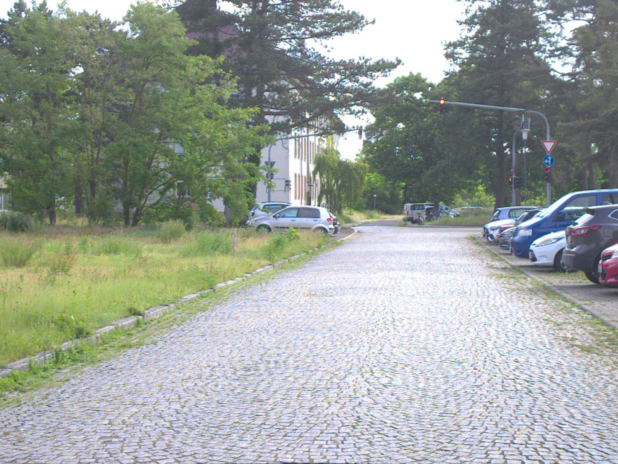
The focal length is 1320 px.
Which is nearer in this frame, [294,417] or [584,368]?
[294,417]

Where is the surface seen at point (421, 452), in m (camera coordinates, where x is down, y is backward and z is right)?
(1.31, -7.93, 0.67)

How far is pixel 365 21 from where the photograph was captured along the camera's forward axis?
79.6 meters

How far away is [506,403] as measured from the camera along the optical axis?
32.5 ft

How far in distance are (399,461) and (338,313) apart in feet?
35.9

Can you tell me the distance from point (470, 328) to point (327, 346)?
2531 millimetres

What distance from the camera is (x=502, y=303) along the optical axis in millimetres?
20089

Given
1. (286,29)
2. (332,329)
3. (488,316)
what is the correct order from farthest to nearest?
(286,29)
(488,316)
(332,329)

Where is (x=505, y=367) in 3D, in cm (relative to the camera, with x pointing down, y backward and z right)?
(123, -1212, 179)

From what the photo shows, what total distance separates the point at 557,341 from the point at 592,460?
22.3ft

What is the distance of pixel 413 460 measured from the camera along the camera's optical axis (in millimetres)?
7747

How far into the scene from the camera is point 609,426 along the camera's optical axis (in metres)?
8.97

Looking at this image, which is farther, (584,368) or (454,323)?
(454,323)

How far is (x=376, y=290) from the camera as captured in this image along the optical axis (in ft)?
75.2

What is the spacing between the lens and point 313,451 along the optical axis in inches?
320

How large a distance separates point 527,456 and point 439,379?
3.30 m

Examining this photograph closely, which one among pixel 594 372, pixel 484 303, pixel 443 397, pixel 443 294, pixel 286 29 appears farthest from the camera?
pixel 286 29

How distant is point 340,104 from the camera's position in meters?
74.3

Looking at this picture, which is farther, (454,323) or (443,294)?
(443,294)

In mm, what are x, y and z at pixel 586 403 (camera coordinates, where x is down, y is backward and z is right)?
(1274, -9942, 2075)

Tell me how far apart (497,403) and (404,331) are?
5334 mm

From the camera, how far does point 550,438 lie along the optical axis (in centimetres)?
845

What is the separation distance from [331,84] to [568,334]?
64.4 metres
